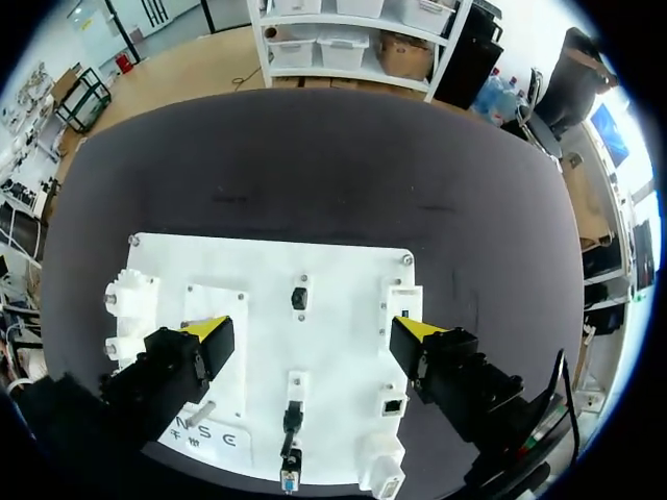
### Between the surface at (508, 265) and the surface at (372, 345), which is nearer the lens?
the surface at (372, 345)

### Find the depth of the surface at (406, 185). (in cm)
20.7cm

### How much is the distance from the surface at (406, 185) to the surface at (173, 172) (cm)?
26.4cm

